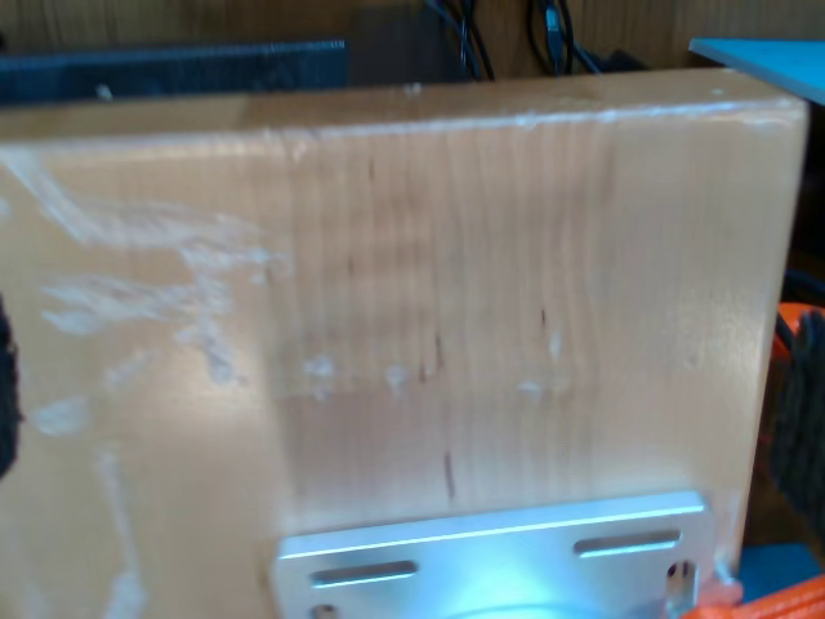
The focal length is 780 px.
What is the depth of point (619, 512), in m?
0.222
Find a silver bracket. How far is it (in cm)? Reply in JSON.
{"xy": [490, 561], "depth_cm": 22.6}
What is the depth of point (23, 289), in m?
0.187
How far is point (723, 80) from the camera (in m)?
0.195
